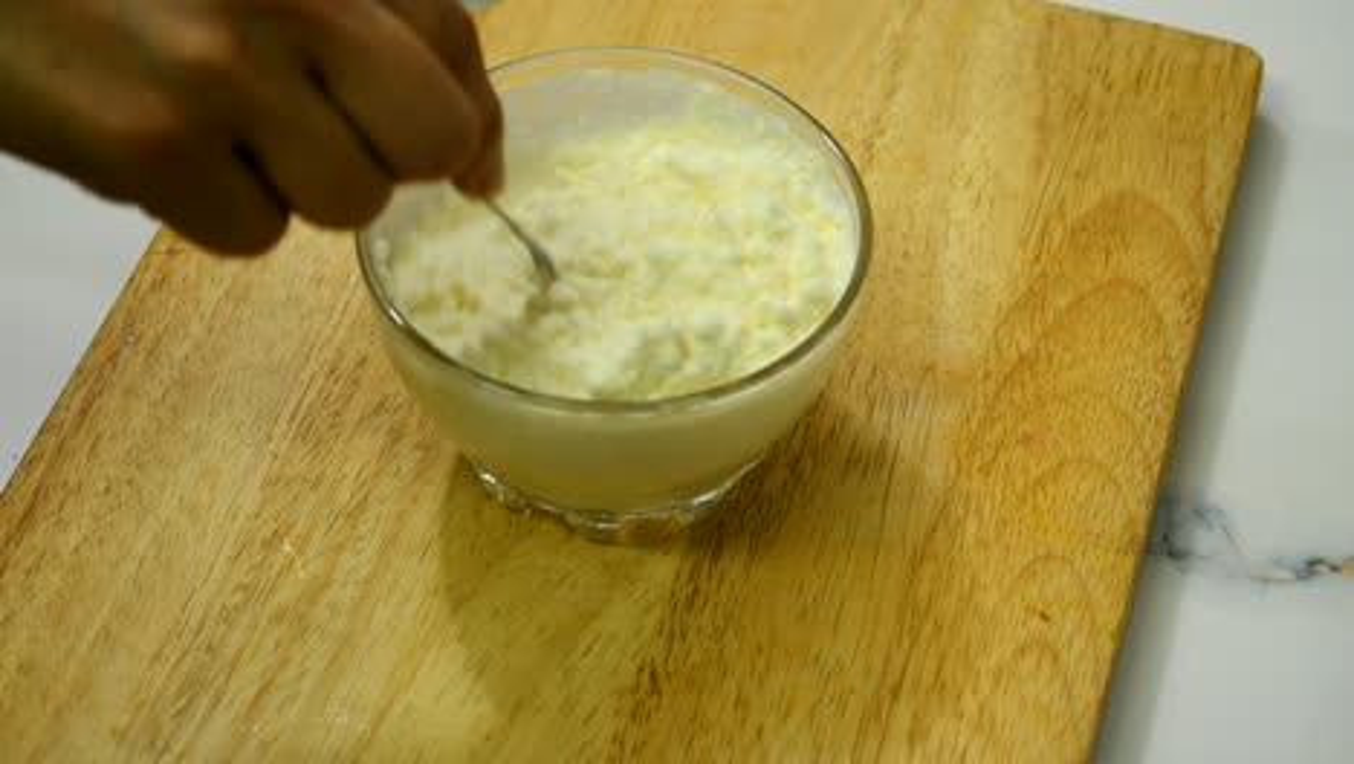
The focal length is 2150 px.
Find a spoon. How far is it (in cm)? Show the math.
Position in the image: (528, 241)
Endpoints: (490, 201), (556, 279)
Span in the image = √((556 - 490)² + (279 - 201)²) = 102 px
Physical span ≈ 2.3 cm
Distance = focal length × physical span / span in the image = 2150 × 2.3 / 102 = 48.5 cm
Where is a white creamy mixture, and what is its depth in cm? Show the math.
Position in the image: (635, 259)
Endpoints: (403, 311), (849, 212)
Span in the image = √((849 - 403)² + (311 - 212)²) = 457 px
Physical span ≈ 10.2 cm
Distance = focal length × physical span / span in the image = 2150 × 10.2 / 457 = 48.0 cm
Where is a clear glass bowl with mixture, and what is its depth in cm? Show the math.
Position in the image: (614, 432)
Endpoints: (591, 536), (649, 50)
Span in the image = √((649 - 591)² + (536 - 50)²) = 489 px
Physical span ≈ 10.6 cm
Distance = focal length × physical span / span in the image = 2150 × 10.6 / 489 = 46.6 cm
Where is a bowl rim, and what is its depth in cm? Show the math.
Position in the image: (698, 395)
Endpoints: (403, 337), (860, 180)
Span in the image = √((860 - 403)² + (337 - 180)²) = 483 px
Physical span ≈ 10.5 cm
Distance = focal length × physical span / span in the image = 2150 × 10.5 / 483 = 46.7 cm
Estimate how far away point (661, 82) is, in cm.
52.9
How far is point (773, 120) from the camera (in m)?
0.520
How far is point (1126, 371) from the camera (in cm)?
53.6
